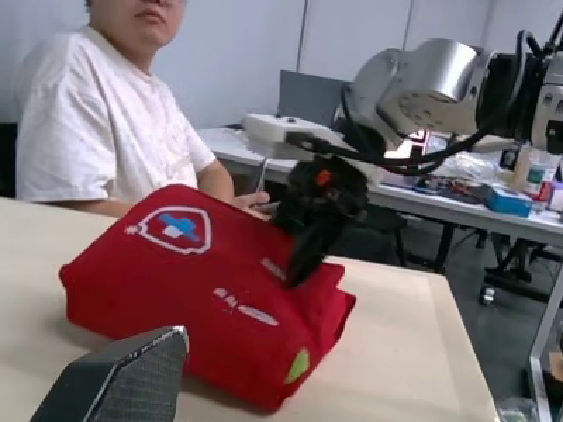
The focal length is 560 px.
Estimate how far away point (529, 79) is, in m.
0.368
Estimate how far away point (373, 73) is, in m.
0.414
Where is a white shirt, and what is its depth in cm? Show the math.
Pixel: (104, 131)
Endpoints: (114, 48), (116, 198)
Apparent span = sqrt((116 - 114)^2 + (198 - 48)^2) = 150 px
Physical span: about 26.1 cm
Depth = focal length * physical span / apparent span = 560 * 26.1 / 150 = 97.4 cm
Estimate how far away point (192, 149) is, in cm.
116.1
